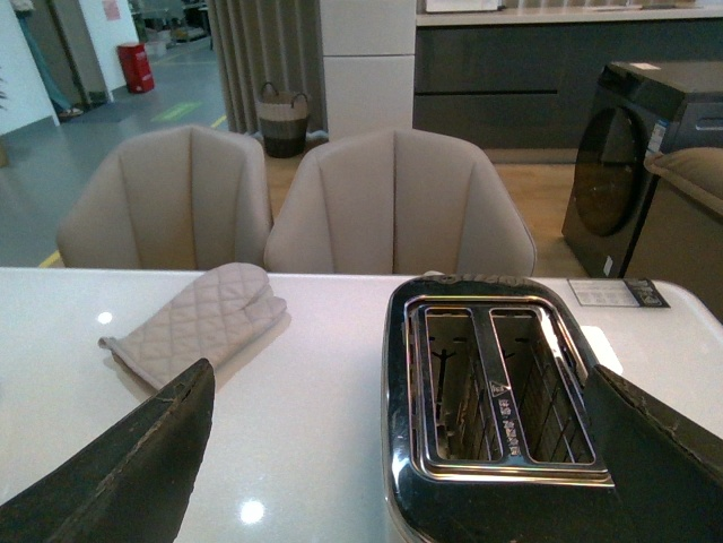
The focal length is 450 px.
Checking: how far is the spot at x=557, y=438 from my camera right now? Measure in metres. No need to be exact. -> 0.32 metres
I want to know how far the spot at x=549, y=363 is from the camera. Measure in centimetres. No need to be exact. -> 35 centimetres
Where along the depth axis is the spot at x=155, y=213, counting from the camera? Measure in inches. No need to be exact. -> 38 inches
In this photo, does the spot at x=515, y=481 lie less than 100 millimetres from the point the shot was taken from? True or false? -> False
